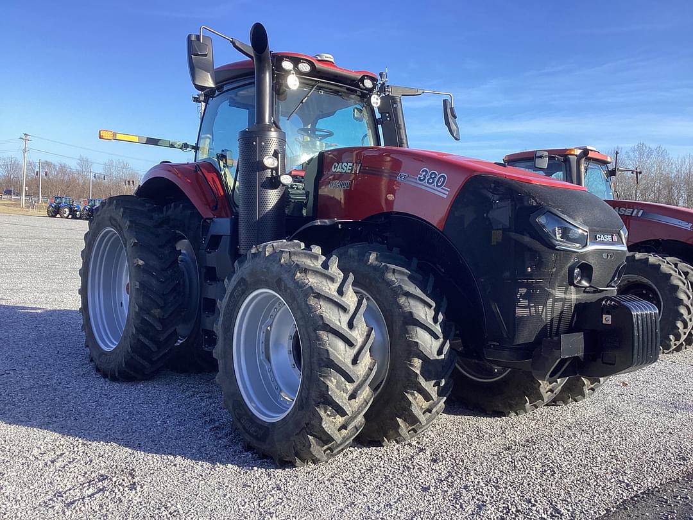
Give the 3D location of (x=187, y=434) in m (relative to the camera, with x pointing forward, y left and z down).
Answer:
(3.33, 0.96, 1.05)

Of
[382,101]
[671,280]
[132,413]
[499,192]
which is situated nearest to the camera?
[499,192]

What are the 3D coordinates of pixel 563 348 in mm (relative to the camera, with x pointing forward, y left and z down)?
(2854, -1113, 457)

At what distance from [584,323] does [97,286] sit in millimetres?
4312

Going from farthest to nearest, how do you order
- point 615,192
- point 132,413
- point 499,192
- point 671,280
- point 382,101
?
point 615,192, point 671,280, point 382,101, point 132,413, point 499,192

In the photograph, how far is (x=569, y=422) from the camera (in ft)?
12.3

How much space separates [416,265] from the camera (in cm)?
324

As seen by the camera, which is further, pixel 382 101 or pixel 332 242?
pixel 382 101

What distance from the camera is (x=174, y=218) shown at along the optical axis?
4.95 metres

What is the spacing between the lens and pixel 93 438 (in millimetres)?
3229

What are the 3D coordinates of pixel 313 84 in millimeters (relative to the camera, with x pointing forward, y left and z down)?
(4379, 261, -1384)

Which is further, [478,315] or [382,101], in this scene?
[382,101]

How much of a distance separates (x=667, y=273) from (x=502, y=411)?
354 cm

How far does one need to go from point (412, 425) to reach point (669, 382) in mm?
3268

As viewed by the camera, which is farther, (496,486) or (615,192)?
(615,192)

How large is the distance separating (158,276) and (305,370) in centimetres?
214

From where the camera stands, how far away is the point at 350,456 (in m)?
3.04

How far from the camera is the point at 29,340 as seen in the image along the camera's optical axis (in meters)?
5.78

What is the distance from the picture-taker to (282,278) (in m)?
2.96

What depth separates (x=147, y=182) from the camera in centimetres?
516

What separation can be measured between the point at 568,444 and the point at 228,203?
118 inches

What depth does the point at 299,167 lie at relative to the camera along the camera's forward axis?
425 centimetres

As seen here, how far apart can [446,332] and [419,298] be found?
0.25 metres
